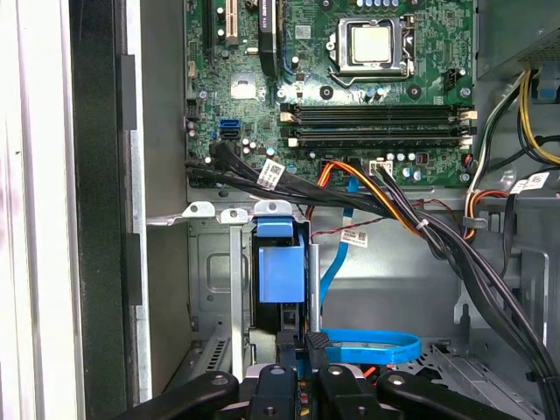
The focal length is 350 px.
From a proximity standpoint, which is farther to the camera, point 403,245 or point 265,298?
point 403,245

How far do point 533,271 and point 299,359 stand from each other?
0.22m

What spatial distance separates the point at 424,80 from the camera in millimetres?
296

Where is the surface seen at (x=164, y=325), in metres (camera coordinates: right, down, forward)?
(-0.077, 0.075, 0.232)

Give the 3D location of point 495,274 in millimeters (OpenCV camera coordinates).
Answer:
(141, 38, 223)

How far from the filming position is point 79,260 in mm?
146

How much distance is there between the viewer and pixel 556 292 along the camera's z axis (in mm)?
208

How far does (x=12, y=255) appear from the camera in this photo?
1.071 ft

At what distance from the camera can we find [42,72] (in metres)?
0.32

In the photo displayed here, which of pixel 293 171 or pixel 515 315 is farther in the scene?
pixel 293 171

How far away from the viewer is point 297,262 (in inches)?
6.40

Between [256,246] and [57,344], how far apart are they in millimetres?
285

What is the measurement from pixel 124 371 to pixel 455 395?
0.421 ft

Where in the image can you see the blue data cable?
(367, 346)

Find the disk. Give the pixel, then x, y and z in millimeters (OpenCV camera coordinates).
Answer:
(280, 271), at (1, 26, 162)

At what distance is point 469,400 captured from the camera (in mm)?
96

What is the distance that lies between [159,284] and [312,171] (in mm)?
152

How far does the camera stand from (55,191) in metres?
0.32

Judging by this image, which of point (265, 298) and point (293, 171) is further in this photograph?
point (293, 171)
